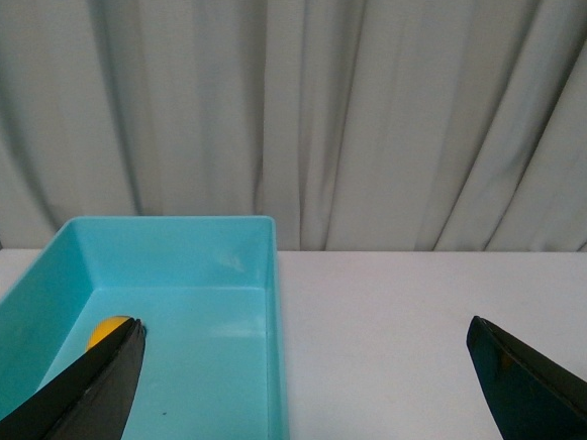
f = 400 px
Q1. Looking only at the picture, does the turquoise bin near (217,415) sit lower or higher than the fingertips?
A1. The turquoise bin near (217,415) is lower in the picture.

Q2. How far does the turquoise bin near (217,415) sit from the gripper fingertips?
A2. That's about 29.0 cm.

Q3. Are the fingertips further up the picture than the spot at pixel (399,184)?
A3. No.

